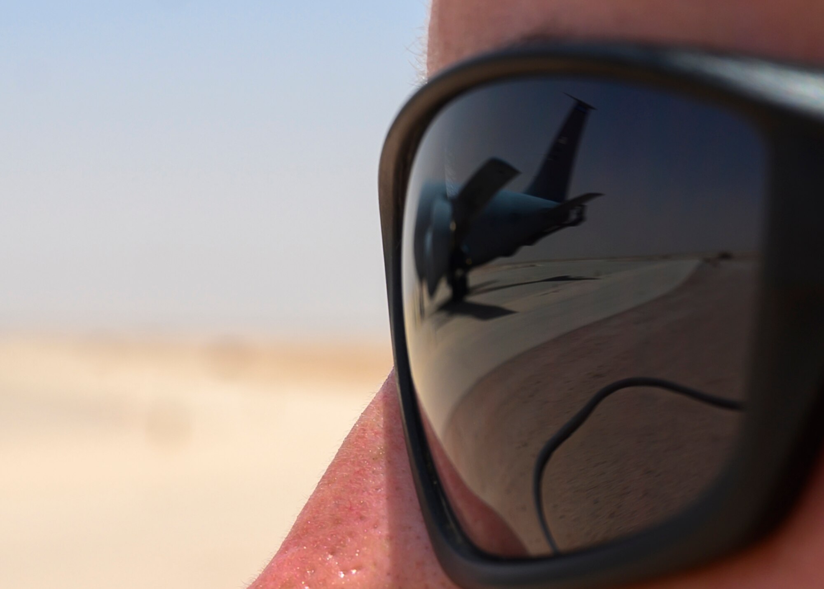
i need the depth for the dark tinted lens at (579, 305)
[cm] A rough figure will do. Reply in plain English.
The distance between the lens and the dark tinted lens at (579, 305) is 12 centimetres.

